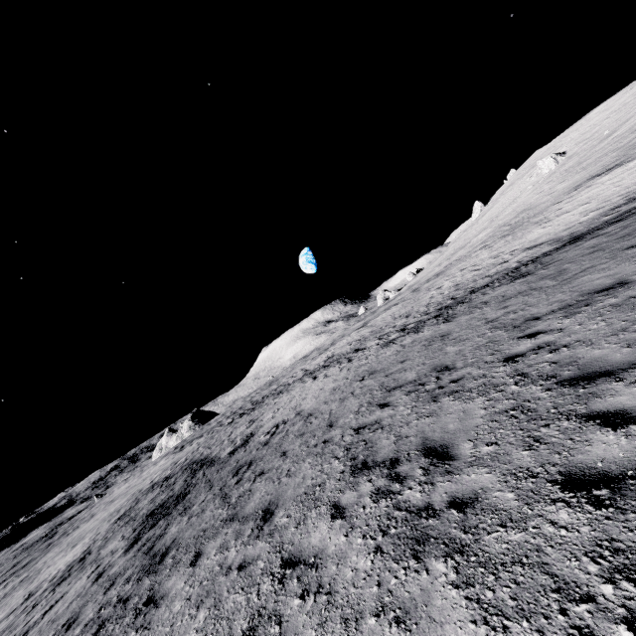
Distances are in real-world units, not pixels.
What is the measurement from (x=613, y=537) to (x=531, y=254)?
1899cm

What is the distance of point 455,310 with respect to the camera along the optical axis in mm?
16469

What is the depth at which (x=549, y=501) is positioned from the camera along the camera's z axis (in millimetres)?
3205

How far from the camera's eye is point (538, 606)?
2.44 m

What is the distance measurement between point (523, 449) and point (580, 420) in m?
0.77

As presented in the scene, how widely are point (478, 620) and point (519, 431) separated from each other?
2.57 metres

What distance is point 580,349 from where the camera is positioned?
5527 mm

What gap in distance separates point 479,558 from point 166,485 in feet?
76.3

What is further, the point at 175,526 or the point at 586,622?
the point at 175,526

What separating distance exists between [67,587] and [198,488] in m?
5.22

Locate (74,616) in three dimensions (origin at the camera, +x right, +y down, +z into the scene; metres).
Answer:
(-6.50, 7.95, 8.47)

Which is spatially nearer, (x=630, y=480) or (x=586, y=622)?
(x=586, y=622)

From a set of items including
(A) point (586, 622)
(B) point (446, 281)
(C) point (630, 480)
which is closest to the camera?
(A) point (586, 622)

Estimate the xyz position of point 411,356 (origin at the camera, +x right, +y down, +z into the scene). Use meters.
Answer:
(3.79, 1.54, 12.84)

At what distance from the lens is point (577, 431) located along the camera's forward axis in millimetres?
3826

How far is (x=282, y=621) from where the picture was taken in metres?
3.86

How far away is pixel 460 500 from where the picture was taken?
3.95 m

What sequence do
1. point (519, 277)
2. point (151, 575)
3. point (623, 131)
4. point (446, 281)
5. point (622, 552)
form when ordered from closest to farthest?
point (622, 552), point (151, 575), point (519, 277), point (446, 281), point (623, 131)

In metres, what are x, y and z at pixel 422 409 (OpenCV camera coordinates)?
(2.38, 2.09, 7.21)

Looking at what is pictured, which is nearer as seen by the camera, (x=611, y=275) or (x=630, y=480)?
(x=630, y=480)

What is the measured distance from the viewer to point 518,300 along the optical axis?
35.9ft

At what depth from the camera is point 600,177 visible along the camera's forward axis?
2539 cm

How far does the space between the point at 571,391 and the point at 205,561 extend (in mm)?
7616
